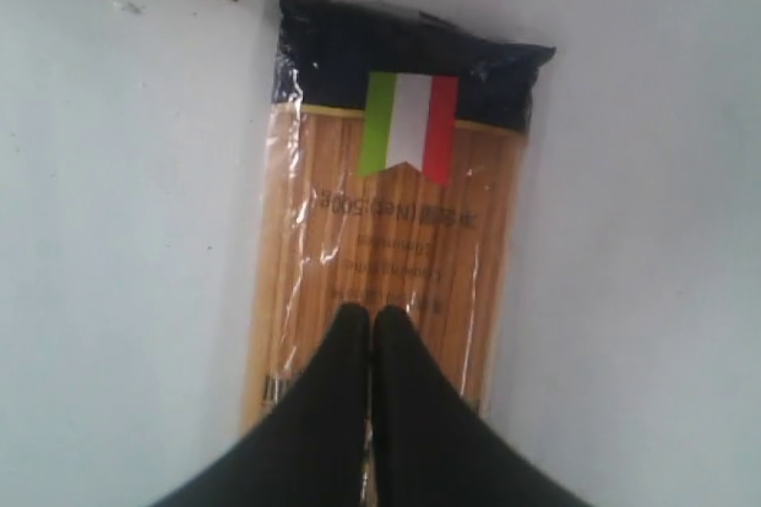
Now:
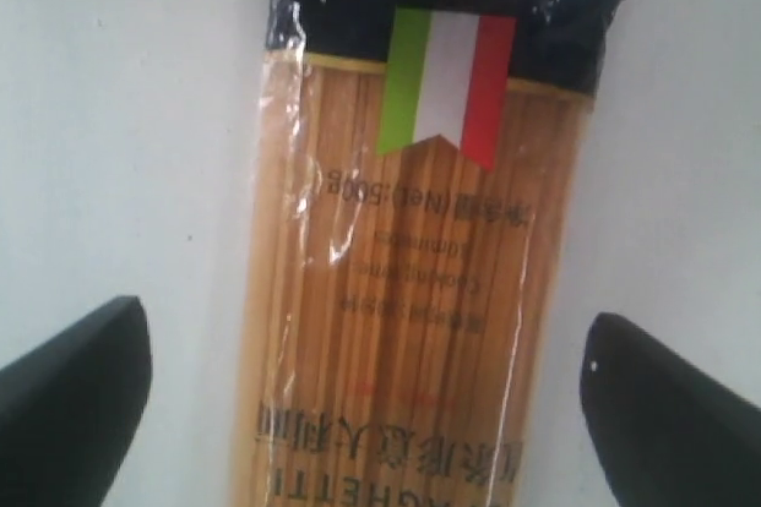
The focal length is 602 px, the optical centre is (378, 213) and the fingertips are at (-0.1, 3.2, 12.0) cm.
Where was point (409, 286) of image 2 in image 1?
[386, 277]
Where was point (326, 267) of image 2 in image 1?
[319, 265]
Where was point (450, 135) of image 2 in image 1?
[414, 161]
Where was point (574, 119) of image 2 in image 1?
[511, 150]
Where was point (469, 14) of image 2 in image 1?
[425, 75]
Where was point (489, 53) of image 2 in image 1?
[440, 102]
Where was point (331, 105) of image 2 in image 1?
[323, 142]
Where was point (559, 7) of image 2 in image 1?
[491, 70]
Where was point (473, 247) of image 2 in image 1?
[435, 246]
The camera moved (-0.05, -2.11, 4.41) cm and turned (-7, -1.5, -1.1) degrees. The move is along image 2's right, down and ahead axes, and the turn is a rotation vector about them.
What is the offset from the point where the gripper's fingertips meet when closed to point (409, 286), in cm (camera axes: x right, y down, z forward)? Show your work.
Same point in image 1: (386, 277)
Lens distortion: small
Without the rotation = (386, 277) rotated by (7, 1.5, 1.1) degrees = (401, 204)
Shift in y = 204 − 286 = -82 px
Pixels from centre = 204 − 213 = -9 px
Depth = (focal length × move down − pixels from centre × move ahead) ÷ shift = (602 × (-2.11) − (-9) × 4.41) ÷ (-82) = (-1270.22 − (-39.69)) ÷ (-82) = -1230.53 ÷ (-82) = 15.0 cm
Right of the camera = (x − centre x) × depth ÷ focal length = (409 − 378) × 15.0 ÷ 602 = 0.8 cm
Down from the camera = (y − centre y) × depth ÷ focal length = (286 − 213) × 15.0 ÷ 602 = 1.8 cm
Offset = (right, down, depth) − fingertips = (0.8, 1.8, 15.0) − (-0.1, 3.2, 12.0) = (0.9, -1.4, 3.0) cm
If I closed now, would that point be between the fingertips? no
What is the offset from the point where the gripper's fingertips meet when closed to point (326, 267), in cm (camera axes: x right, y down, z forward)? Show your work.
Same point in image 1: (319, 265)
Lens distortion: small
Without the rotation = (319, 265) rotated by (7, 1.5, 1.1) degrees = (335, 190)
Shift in y = 190 − 267 = -77 px
Pixels from centre = 190 − 213 = -23 px
Depth = (focal length × move down − pixels from centre × move ahead) ÷ shift = (602 × (-2.11) − (-23) × 4.41) ÷ (-77) = (-1270.22 − (-101.43)) ÷ (-77) = -1168.79 ÷ (-77) = 15.2 cm
Right of the camera = (x − centre x) × depth ÷ focal length = (326 − 378) × 15.2 ÷ 602 = -1.3 cm
Down from the camera = (y − centre y) × depth ÷ focal length = (267 − 213) × 15.2 ÷ 602 = 1.4 cm
Offset = (right, down, depth) − fingertips = (-1.3, 1.4, 15.2) − (-0.1, 3.2, 12.0) = (-1.2, -1.8, 3.2) cm
If I closed now, would that point be between the fingertips? no
